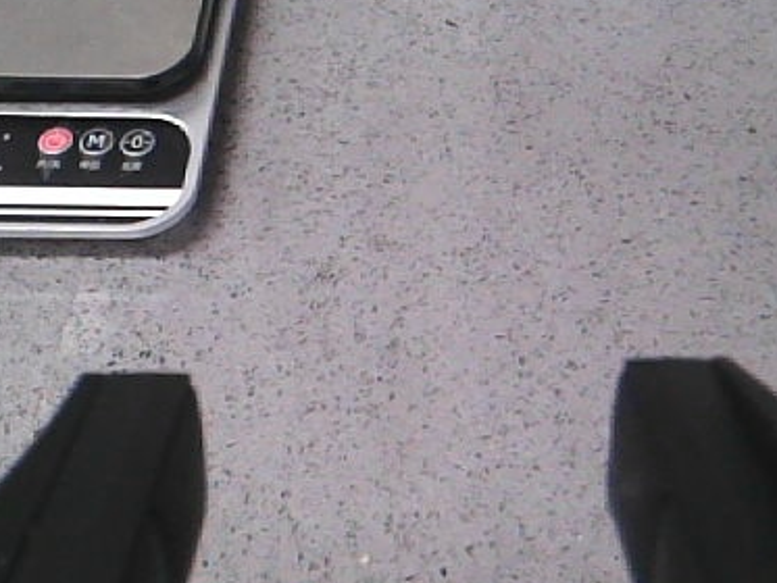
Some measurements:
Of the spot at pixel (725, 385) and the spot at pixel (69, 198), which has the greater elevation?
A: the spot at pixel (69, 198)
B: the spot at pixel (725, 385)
B: the spot at pixel (725, 385)
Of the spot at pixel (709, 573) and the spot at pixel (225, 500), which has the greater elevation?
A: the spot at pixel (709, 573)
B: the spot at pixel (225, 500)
A: the spot at pixel (709, 573)
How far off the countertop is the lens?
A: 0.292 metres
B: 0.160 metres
A: 0.292 metres
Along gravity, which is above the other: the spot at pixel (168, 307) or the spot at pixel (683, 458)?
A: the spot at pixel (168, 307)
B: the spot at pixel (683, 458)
B: the spot at pixel (683, 458)
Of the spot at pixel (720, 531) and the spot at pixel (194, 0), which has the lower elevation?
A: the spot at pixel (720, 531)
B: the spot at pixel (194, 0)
B: the spot at pixel (194, 0)
